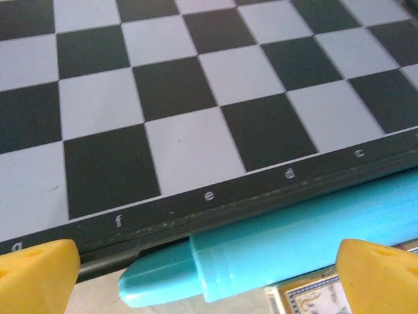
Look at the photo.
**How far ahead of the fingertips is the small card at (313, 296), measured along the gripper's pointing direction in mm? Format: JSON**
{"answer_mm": 9}

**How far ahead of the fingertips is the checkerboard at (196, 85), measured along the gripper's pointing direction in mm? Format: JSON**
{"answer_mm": 77}

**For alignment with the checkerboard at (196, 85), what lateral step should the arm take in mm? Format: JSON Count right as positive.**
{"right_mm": -5}

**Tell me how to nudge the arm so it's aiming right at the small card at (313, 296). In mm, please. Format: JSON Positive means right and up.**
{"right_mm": 49, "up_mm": -36}

